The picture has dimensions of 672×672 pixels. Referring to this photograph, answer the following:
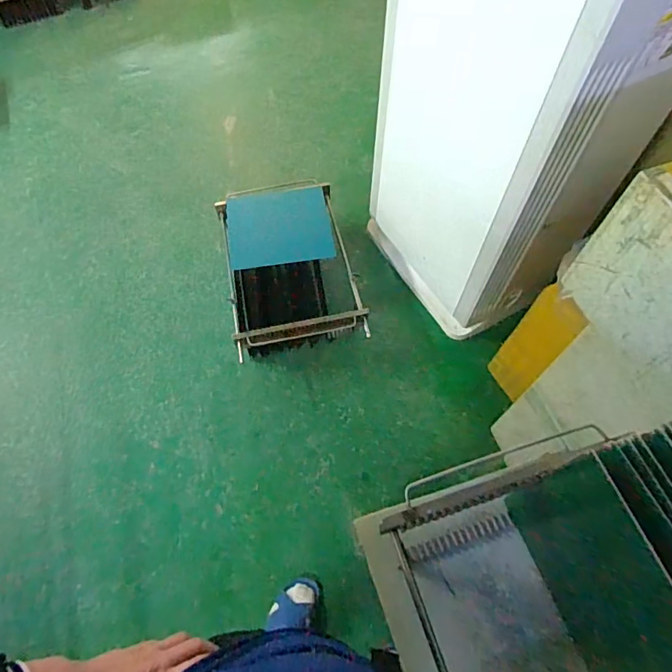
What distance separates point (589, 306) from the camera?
2.745 ft

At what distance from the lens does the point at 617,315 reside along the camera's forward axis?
2.574 ft

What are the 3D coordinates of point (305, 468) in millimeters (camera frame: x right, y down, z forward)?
(-108, 393, 1561)

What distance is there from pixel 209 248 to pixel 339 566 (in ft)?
3.895

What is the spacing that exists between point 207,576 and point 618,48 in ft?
5.112

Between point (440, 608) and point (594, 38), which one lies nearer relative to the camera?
point (594, 38)

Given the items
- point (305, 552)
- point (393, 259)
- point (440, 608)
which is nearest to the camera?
point (440, 608)

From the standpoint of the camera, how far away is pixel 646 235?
0.678 meters

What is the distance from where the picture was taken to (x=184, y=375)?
1.676 metres

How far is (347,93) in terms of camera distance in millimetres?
2357

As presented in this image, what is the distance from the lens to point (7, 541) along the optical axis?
147.5cm

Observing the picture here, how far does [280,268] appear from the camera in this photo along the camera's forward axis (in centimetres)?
161.8

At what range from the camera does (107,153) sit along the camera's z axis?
2.140 meters

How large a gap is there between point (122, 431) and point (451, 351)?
113.1cm

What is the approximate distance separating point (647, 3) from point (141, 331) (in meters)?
1.648

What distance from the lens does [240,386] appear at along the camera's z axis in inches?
65.09

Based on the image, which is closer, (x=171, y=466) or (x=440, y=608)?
(x=440, y=608)

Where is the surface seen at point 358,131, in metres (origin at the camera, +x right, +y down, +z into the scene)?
(0.098, -0.999, 2.268)

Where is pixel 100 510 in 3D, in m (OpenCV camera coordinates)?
(-0.730, 0.521, 1.509)

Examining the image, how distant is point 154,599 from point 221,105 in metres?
2.105

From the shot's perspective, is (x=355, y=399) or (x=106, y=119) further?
(x=106, y=119)

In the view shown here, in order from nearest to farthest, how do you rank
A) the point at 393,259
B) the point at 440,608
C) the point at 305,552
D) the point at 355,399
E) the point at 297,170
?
the point at 440,608
the point at 305,552
the point at 355,399
the point at 393,259
the point at 297,170

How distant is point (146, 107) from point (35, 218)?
2.741 feet
